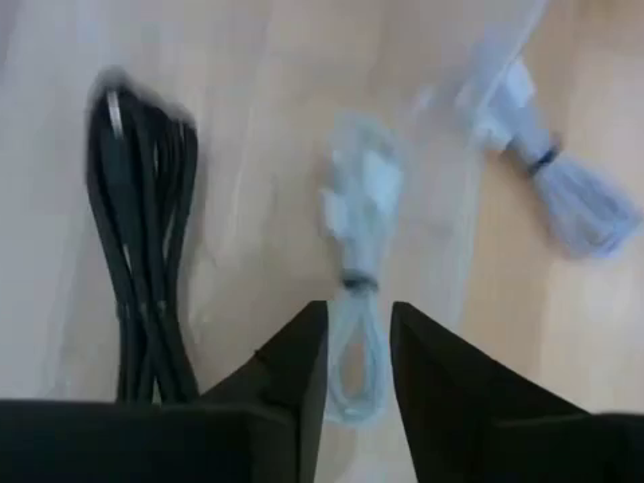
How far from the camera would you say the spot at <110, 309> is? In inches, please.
7.0
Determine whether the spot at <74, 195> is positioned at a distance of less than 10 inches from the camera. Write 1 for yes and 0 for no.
1
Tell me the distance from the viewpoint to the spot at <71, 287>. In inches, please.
7.0
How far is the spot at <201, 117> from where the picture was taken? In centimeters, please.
19.7
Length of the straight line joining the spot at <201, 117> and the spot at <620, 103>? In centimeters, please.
22.6
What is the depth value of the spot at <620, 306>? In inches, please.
8.7
